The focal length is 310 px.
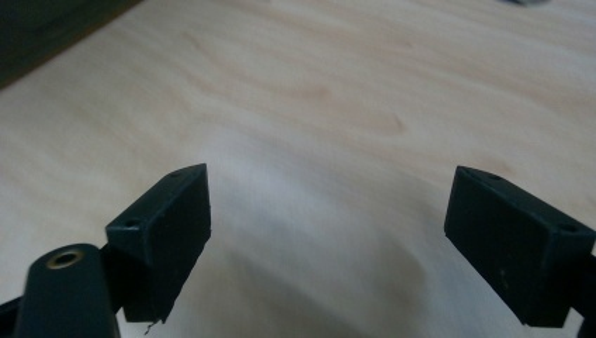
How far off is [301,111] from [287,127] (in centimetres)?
1.2

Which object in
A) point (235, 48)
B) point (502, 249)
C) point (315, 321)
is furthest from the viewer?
point (235, 48)

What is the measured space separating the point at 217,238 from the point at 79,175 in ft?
0.228

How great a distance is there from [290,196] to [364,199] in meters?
0.031

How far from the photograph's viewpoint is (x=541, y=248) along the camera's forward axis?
6.2 cm

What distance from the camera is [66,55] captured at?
17.4 cm

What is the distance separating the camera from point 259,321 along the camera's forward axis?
0.102m

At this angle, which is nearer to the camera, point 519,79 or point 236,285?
point 236,285

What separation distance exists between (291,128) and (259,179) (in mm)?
31

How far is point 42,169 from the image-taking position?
0.133 meters

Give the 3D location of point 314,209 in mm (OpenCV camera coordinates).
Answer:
(7, 16, 124)

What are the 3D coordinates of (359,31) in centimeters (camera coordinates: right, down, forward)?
(3.8, -8.4, 18.7)

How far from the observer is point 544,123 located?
0.148 m

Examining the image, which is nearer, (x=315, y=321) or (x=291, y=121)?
(x=315, y=321)

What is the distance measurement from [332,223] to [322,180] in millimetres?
19

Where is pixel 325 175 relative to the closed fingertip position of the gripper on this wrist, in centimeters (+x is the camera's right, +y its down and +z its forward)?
(0.3, -0.4, 2.0)

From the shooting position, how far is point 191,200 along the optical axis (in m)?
0.081

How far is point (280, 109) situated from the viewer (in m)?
0.152

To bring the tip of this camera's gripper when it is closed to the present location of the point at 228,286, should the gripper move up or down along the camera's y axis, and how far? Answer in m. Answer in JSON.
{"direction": "down", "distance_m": 0.035}

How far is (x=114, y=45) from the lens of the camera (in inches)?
7.04

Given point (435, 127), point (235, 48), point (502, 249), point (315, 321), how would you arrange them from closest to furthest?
point (502, 249)
point (315, 321)
point (435, 127)
point (235, 48)

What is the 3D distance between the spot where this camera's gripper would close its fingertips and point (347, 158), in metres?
0.030

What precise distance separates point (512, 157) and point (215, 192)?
13.3 centimetres

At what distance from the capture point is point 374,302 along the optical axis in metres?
0.105

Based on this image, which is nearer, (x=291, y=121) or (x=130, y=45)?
(x=291, y=121)

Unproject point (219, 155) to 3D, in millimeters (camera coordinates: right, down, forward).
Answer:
(-35, -6, 137)

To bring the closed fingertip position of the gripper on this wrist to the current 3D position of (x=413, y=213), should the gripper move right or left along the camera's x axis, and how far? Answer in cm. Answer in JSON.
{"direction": "right", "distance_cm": 3.8}
